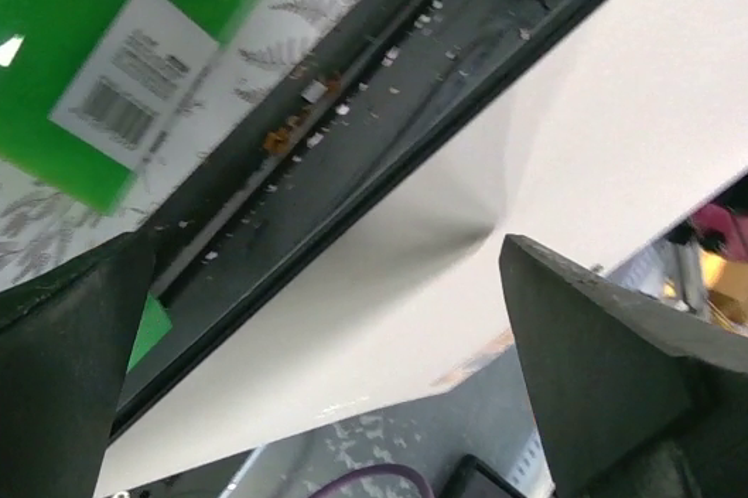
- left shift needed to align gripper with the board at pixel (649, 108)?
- No.
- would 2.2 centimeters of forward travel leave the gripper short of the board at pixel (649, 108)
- No.
